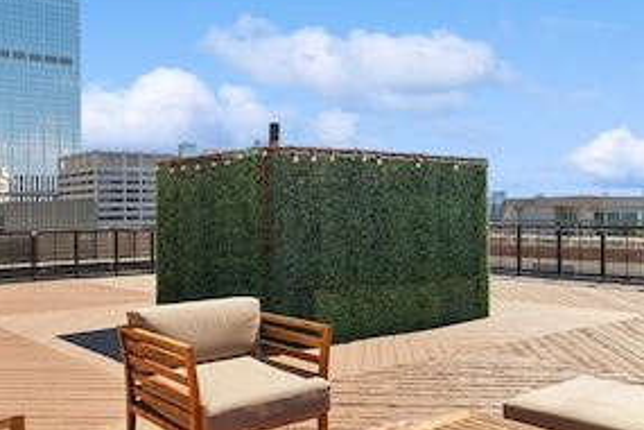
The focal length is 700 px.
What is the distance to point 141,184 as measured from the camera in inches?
1940

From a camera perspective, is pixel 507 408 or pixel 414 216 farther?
pixel 414 216

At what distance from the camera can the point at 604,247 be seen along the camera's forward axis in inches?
499

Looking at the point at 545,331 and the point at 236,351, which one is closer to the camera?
the point at 236,351

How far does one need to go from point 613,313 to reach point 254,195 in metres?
5.04

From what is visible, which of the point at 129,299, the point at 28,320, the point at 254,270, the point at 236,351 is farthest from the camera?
the point at 129,299

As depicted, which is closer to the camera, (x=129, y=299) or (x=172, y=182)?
(x=172, y=182)

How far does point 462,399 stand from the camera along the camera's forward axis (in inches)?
203

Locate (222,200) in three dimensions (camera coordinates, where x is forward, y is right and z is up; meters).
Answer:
(7.51, -1.09, 0.16)

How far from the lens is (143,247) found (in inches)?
566

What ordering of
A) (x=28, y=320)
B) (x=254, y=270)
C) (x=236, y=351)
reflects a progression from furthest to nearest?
(x=28, y=320) → (x=254, y=270) → (x=236, y=351)

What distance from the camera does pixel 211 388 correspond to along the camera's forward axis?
3.75 meters

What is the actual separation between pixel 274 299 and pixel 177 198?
201 centimetres

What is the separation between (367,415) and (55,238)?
9957 mm

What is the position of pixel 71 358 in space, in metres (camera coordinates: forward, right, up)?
(6.50, -2.37, -1.35)

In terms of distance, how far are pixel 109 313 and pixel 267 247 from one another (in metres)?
3.28

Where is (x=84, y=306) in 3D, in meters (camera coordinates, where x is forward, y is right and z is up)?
(9.72, -3.35, -1.29)

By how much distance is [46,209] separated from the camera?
19956 millimetres

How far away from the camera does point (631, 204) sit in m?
28.8

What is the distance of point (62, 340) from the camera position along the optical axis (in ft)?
24.0

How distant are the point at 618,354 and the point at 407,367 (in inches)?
83.5

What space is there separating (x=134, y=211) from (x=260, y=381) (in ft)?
165

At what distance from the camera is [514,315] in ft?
29.5
